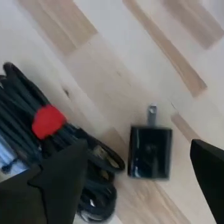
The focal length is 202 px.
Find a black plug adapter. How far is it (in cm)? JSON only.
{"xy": [150, 151], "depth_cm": 14.6}
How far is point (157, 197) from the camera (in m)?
0.177
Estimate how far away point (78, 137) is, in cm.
15.6
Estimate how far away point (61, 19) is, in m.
0.182
